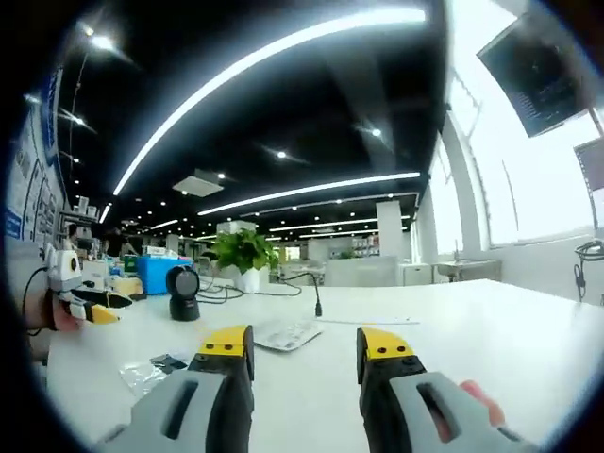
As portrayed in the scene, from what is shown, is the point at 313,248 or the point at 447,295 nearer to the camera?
the point at 447,295

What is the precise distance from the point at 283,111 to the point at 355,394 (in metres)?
2.909

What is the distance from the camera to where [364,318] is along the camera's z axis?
0.460 meters

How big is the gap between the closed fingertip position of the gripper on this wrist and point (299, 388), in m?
0.139

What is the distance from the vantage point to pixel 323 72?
1.737 m

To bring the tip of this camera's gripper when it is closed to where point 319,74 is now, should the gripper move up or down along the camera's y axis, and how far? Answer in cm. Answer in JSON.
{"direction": "up", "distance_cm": 189.1}

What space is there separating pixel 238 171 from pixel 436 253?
4.414 meters

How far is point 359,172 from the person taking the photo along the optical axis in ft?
12.787

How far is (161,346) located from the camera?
221 mm

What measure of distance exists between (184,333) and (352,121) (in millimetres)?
3012

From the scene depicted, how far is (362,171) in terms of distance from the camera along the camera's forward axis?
384.6 cm

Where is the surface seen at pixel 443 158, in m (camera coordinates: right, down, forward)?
(2.101, -1.227, 2.592)

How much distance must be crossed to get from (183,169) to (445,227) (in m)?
5.164

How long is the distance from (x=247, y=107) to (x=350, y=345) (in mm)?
2856

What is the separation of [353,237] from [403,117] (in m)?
3.342

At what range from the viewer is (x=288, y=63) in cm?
160.0

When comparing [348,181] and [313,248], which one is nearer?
[348,181]

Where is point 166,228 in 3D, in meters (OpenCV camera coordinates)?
(-4.739, -0.153, 5.191)

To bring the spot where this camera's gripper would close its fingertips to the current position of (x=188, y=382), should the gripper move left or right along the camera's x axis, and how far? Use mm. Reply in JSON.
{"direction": "left", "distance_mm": 56}

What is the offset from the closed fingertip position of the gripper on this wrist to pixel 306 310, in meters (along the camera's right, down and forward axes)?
(-0.033, 0.175, 0.446)

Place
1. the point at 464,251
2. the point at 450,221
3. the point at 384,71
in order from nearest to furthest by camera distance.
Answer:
the point at 384,71
the point at 464,251
the point at 450,221

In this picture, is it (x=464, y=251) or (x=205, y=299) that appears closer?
(x=205, y=299)

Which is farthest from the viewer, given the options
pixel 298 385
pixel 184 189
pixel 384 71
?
pixel 184 189

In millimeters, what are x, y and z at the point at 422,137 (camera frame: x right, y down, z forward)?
(1807, -1602, 2698)

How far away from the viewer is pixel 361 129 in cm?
270.8

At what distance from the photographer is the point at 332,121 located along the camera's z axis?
101.20 inches

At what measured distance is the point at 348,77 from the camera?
5.845ft
